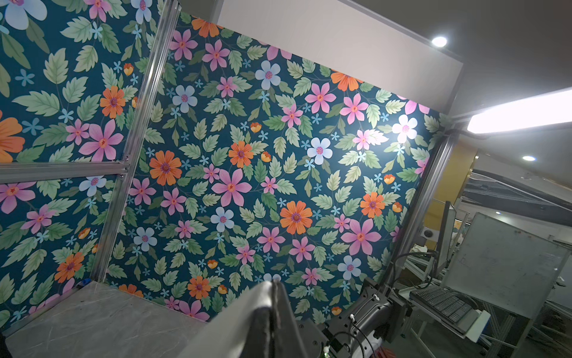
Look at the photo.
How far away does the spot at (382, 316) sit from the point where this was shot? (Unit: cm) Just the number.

44.4

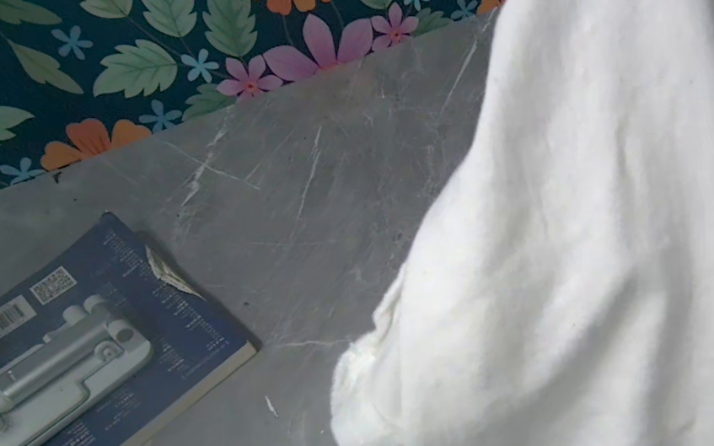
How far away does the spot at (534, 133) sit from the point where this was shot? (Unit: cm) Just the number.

13.1

